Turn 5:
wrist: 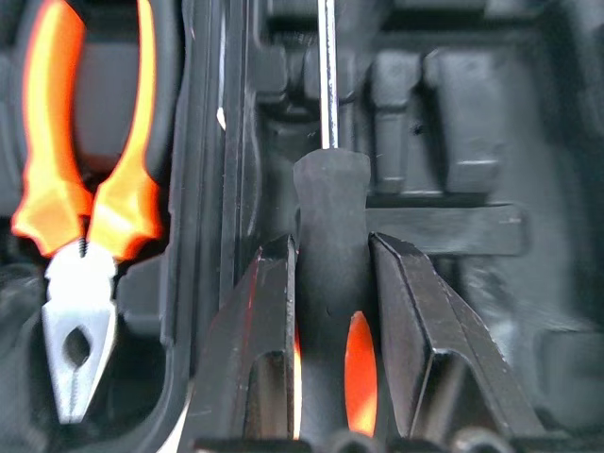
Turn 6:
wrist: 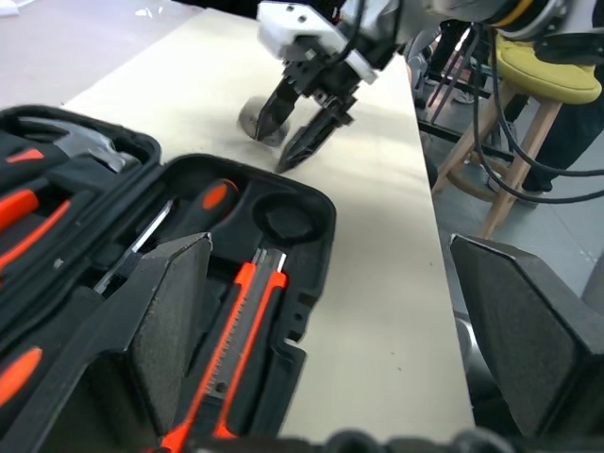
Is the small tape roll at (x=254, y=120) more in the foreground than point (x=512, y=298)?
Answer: no
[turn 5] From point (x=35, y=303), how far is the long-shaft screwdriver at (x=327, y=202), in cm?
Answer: ~8.7 cm
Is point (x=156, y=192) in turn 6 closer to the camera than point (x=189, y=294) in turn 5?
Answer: no
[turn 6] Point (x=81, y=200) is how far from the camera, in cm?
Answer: ~23.7 cm
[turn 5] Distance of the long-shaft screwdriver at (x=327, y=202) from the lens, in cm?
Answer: ~9.1 cm
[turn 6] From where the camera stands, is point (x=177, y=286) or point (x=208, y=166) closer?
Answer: point (x=177, y=286)
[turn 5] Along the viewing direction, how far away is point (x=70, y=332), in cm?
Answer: ~10.0 cm
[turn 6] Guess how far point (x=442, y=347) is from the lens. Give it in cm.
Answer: ~23.2 cm
